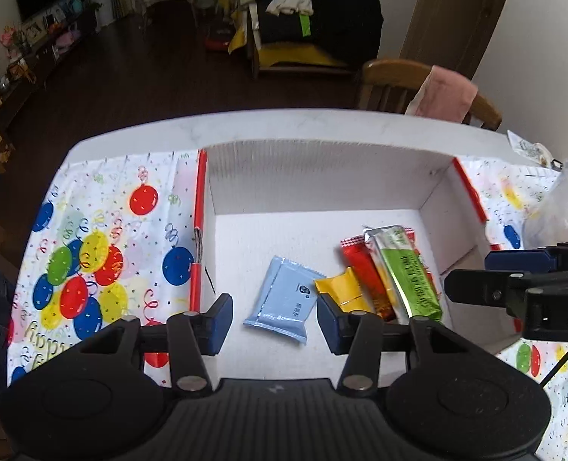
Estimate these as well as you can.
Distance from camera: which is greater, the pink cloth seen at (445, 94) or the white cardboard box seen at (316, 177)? pink cloth
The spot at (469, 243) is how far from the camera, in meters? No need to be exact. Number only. 0.26
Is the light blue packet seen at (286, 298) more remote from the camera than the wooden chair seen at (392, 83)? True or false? False
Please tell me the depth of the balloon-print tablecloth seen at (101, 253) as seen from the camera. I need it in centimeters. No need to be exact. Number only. 29
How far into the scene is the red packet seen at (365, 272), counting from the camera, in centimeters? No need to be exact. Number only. 28
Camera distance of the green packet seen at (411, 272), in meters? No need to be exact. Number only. 0.26
